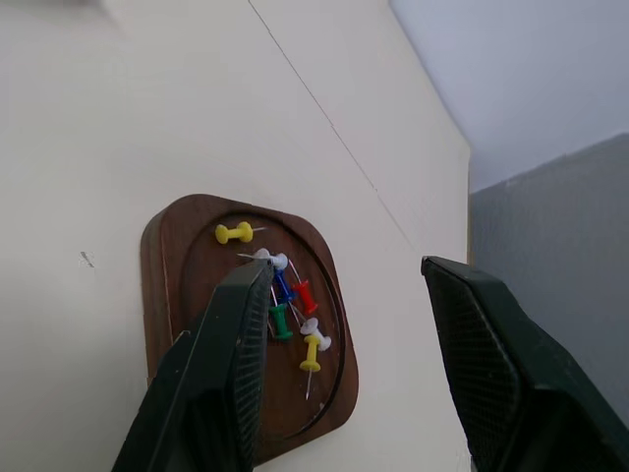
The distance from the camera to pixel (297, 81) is 30 cm.
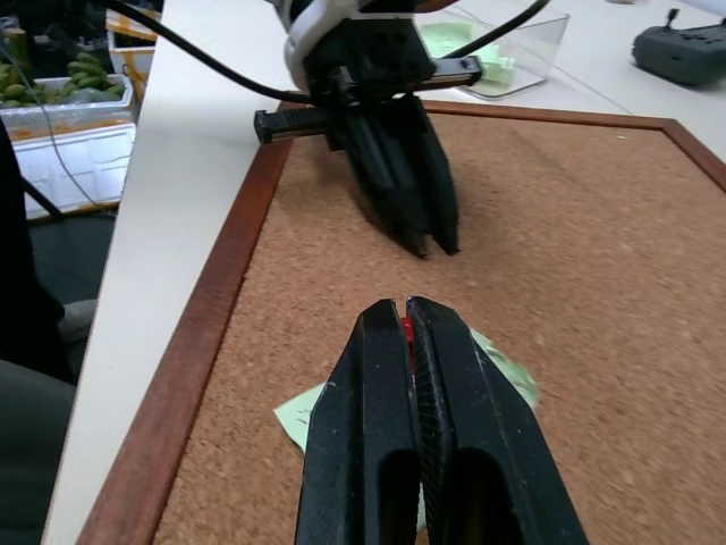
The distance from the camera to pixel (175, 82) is 35 cm.
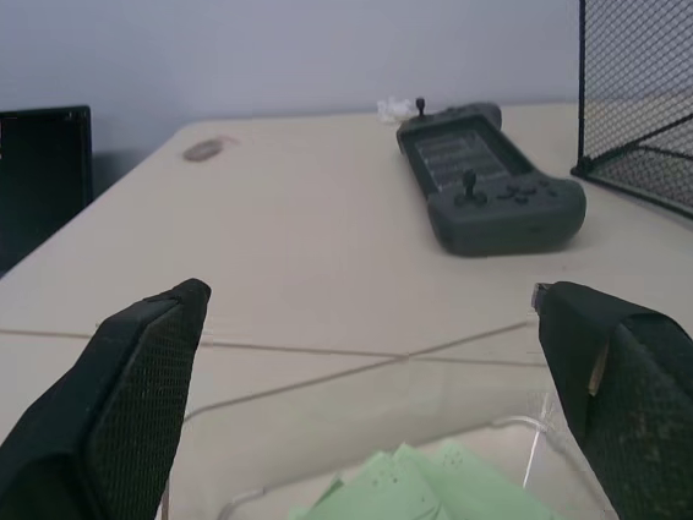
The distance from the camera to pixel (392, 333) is 25 cm.
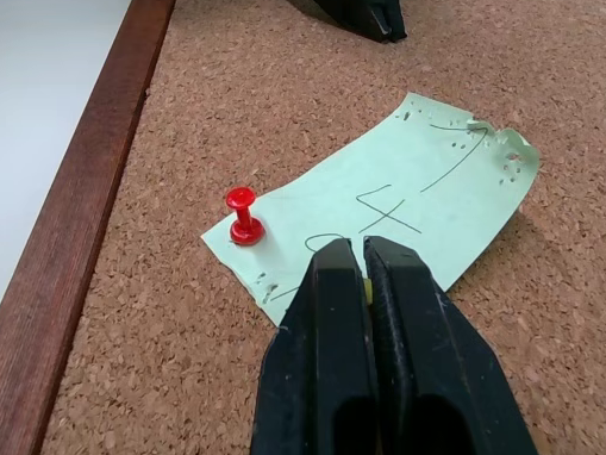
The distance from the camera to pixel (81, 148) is 14 cm.
